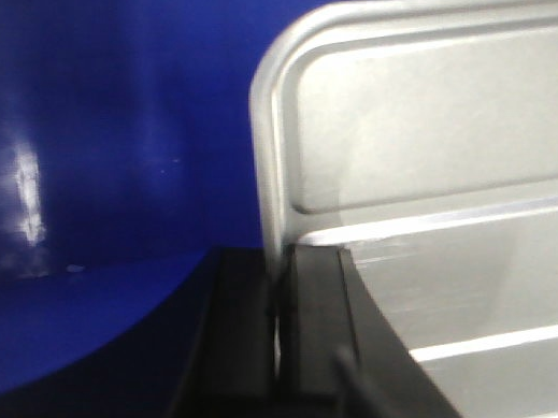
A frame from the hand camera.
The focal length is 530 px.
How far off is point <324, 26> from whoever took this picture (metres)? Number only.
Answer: 0.117
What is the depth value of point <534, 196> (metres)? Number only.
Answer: 0.148
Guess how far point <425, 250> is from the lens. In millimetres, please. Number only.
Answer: 146
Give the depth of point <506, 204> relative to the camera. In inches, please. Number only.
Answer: 5.8
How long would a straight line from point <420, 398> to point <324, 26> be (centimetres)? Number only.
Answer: 8.0
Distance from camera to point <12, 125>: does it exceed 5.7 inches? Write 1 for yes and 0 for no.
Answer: 1
